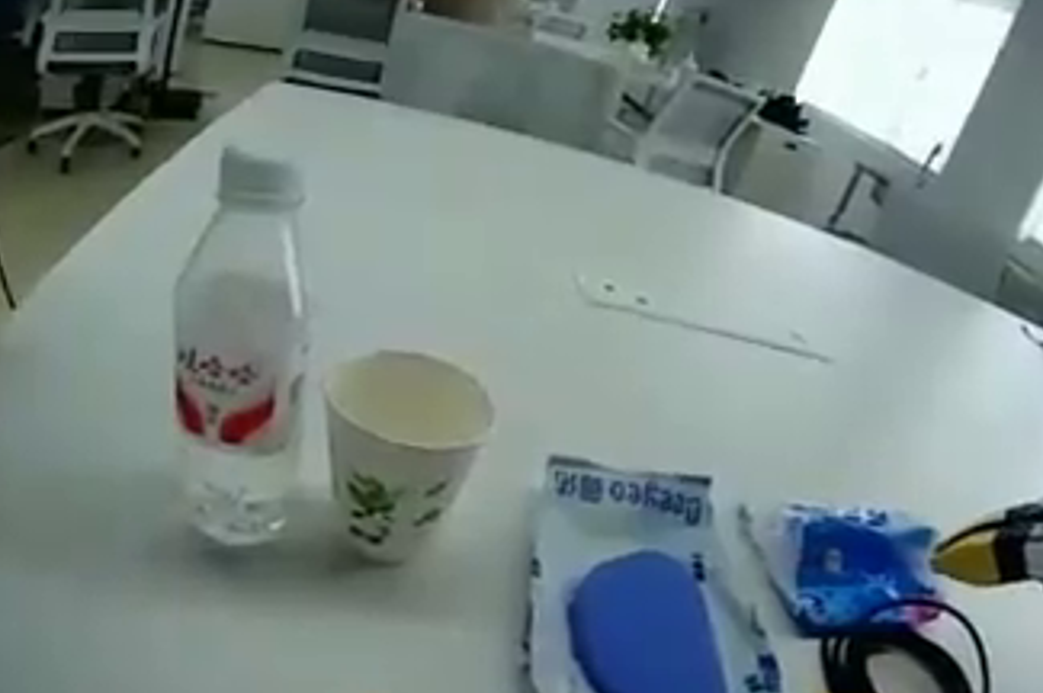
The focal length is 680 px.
- So how long's the white paper cup at (409, 418)? No need to be exact.
- 9 cm
- What is the direct line distance between the wipes pack at (649, 668) and the white paper cup at (409, 418)? No need to be exact.
- 16 cm
